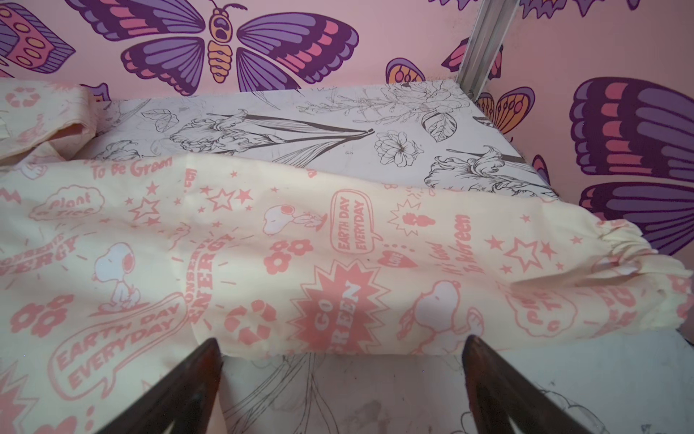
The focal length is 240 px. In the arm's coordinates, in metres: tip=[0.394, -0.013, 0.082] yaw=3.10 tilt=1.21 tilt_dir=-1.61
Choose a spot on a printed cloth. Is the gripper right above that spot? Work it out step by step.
Printed cloth: at (337, 255)
Spot straight below the gripper: (343, 388)
Offset right in the image ≈ -0.004 m
Offset up in the image ≈ 0.066 m
Image right, in the arm's axes = (cos(yaw), sin(yaw)) = (cos(3.10), sin(3.10)) = (-0.999, 0.042)
Image up, in the arm's axes = (-sin(yaw), cos(yaw)) = (-0.042, -0.999)
Move = offset right * image right + offset up * image up = -0.004 * (-0.999, 0.042) + 0.066 * (-0.042, -0.999) = (0.001, -0.066) m
Goal = tip + move = (0.394, -0.013) + (0.001, -0.066) = (0.395, -0.079) m
Length of the move = sqrt(0.001^2 + (-0.066)^2) = 0.066 m
Lined up (within 0.02 m)? 0.066 >= 0.02, so no
